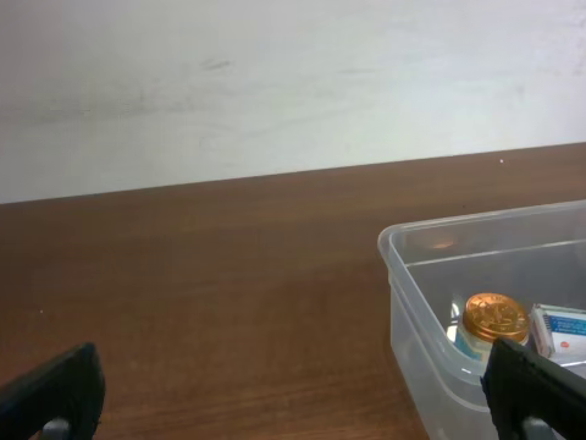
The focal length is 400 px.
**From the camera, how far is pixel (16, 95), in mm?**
roughly 540 mm

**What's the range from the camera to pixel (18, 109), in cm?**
roughly 54.7 cm

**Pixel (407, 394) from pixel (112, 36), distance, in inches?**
roughly 21.2 in

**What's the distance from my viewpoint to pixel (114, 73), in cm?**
roughly 53.9 cm

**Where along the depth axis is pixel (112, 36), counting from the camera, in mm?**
roughly 518 mm

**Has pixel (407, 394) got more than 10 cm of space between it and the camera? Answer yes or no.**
yes

